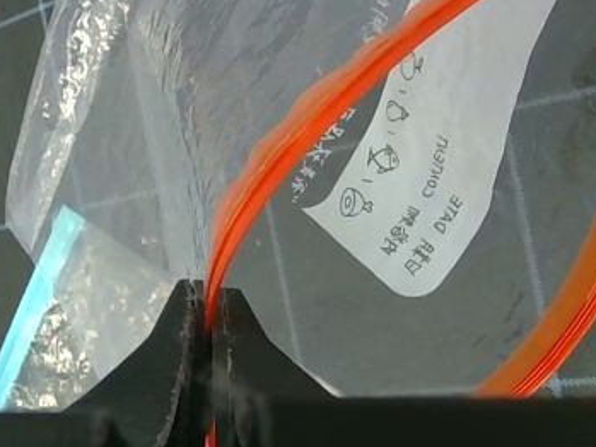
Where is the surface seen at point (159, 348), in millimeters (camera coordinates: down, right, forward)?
(20, -22, 103)

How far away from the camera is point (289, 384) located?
0.294ft

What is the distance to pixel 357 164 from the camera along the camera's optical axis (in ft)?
0.94

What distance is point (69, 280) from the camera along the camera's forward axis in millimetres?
345

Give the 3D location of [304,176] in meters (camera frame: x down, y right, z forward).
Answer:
(-0.021, 0.002, 0.295)

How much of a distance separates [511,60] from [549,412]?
0.25 meters

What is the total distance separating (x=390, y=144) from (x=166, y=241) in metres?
0.12

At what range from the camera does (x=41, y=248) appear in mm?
349

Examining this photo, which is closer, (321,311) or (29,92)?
(321,311)

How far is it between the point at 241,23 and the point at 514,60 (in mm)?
114

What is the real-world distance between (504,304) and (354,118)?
0.10 meters

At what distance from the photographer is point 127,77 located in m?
0.32

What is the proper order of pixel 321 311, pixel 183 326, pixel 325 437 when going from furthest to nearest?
pixel 321 311 → pixel 183 326 → pixel 325 437

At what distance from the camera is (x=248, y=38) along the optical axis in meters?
0.29

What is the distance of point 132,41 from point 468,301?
193 mm

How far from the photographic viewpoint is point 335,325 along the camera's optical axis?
0.30 m

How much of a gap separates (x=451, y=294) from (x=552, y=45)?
10.2 cm

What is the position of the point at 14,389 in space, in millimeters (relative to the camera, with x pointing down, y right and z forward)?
(95, -161, 365)

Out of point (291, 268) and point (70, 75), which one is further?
point (70, 75)

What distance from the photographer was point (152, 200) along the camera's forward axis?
319 millimetres

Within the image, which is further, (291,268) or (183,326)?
(291,268)

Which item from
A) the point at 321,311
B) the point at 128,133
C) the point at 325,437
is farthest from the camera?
the point at 128,133

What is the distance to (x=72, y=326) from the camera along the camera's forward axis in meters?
0.35
